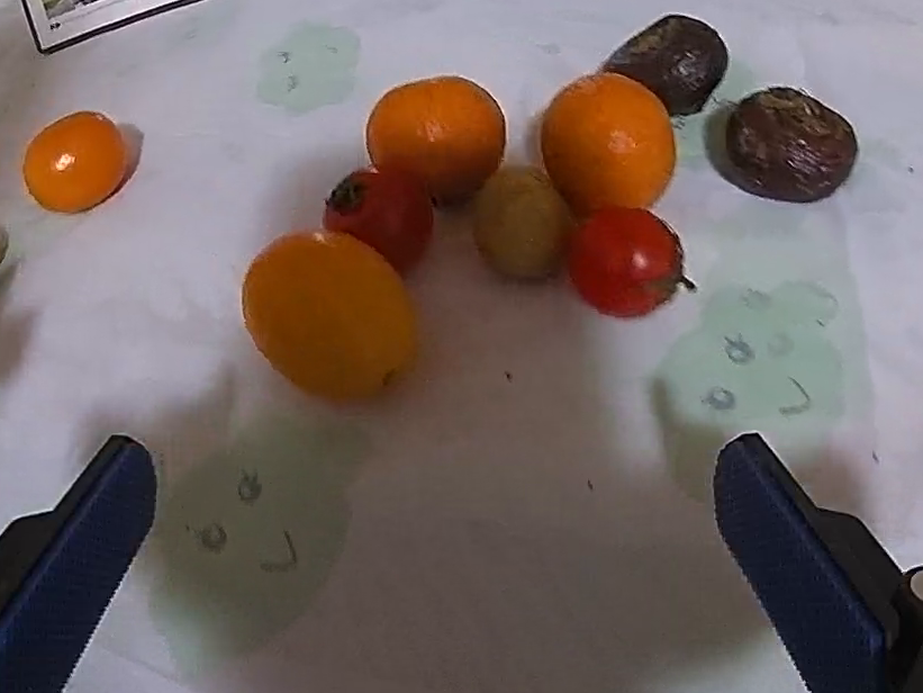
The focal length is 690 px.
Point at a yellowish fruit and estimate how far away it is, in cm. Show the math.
Location: (519, 209)
Edge pixels: (522, 167), (522, 279)
Apparent span = 279 − 167 = 112 px
Real span ≈ 2.8 cm
Depth = focal length × real span ÷ apparent span = 690 × 2.8 ÷ 112 = 17.2 cm
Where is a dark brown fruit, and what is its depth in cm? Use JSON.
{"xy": [794, 149], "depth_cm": 17.0}
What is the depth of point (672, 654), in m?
0.111
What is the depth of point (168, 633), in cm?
13.0
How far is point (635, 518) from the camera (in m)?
0.131
